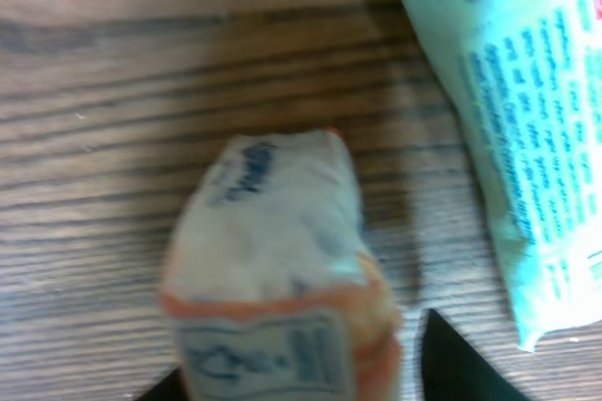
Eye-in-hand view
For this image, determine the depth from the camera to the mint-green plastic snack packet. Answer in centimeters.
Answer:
5.5
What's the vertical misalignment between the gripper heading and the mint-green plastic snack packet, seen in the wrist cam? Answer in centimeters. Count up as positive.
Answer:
6.6
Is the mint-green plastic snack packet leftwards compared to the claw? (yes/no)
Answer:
No.
